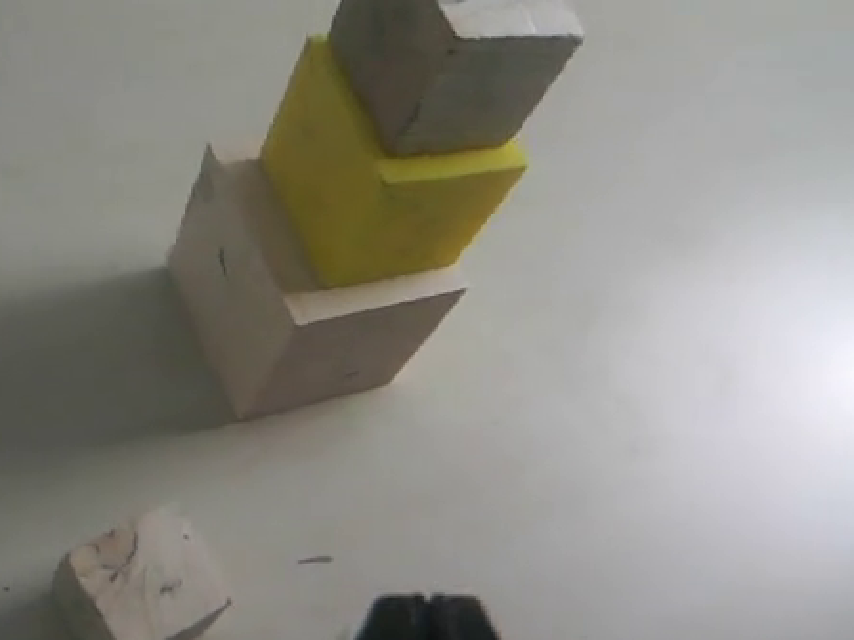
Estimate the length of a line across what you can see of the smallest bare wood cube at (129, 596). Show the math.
True size ~ 5.2 cm
Opposite edges: (71, 630), (207, 552)
Apparent size = sqrt((207 - 71)**2 + (630 - 552)**2) = 157 px
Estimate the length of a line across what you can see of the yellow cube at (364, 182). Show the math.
True size ~ 8.1 cm
Opposite edges: (269, 132), (471, 240)
Apparent size = sqrt((471 - 269)**2 + (240 - 132)**2) = 229 px
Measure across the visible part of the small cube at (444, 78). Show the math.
True size ~ 6.4 cm
Opposite edges: (348, 78), (556, 78)
Apparent size = 556 - 348 = 208 px
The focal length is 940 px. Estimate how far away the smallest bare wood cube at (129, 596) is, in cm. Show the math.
Depth = focal length * true size / apparent size = 940 * 5.2 / 157 = 31.1 cm
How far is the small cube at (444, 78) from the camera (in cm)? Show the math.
Depth = focal length * true size / apparent size = 940 * 6.4 / 208 = 28.9 cm
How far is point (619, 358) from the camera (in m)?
0.499
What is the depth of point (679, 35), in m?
0.678
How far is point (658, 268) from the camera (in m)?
0.547
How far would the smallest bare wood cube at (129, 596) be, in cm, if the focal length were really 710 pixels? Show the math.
Depth = focal length * true size / apparent size = 710 * 5.2 / 157 = 23.5 cm
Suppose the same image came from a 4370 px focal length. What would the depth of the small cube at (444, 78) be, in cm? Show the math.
Depth = focal length * true size / apparent size = 4370 * 6.4 / 208 = 134.5 cm
